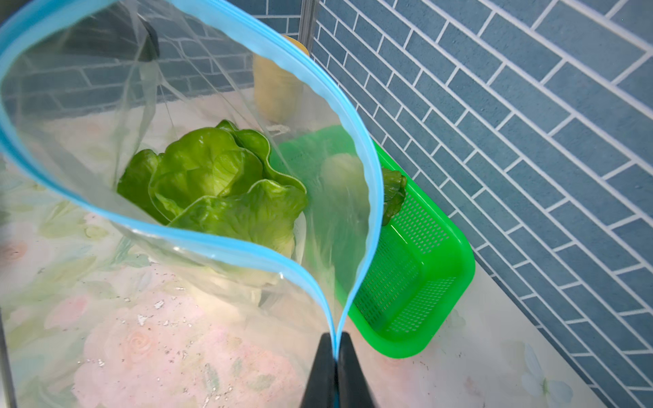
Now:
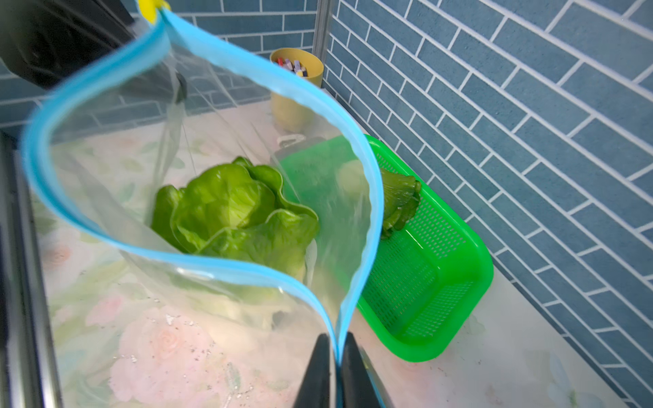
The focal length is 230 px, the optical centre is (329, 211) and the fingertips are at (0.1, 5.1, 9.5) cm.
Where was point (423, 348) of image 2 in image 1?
[406, 344]
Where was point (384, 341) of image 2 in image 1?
[368, 337]
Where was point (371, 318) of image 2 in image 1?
[354, 314]
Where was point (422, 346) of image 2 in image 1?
[405, 342]
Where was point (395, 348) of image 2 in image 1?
[378, 345]
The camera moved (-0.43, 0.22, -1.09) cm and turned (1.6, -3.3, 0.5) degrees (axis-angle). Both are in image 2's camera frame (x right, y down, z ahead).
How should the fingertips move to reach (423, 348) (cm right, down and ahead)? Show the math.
Same point in image 1: (406, 344)
Lens distortion: small
Corrected for the turn = (406, 344) rotated by (-1.6, 3.3, -0.5) degrees = (424, 355)
Shift in y = 355 - 348 = 7 px, too small to triangulate
Estimated depth: about 30.3 cm
Right of the camera: about 12.5 cm
Down from the camera: about 16.9 cm
Offset = (right, down, depth) - fingertips = (12.5, 16.9, 30.3) - (0.1, 5.1, 9.5) = (12.4, 11.8, 20.8) cm
Would closing now pinch that exact spot? no
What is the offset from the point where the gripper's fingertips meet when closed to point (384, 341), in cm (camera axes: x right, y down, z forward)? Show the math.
Same point in image 1: (368, 337)
Lens distortion: small
Corrected for the turn = (368, 337) rotated by (-1.6, 3.3, -0.5) degrees = (384, 347)
Shift in y = 347 - 341 = 6 px, too small to triangulate
Estimated depth: about 30.8 cm
Right of the camera: about 7.4 cm
Down from the camera: about 16.2 cm
Offset = (right, down, depth) - fingertips = (7.4, 16.2, 30.8) - (0.1, 5.1, 9.5) = (7.3, 11.1, 21.3) cm
Would closing now pinch that exact spot? no
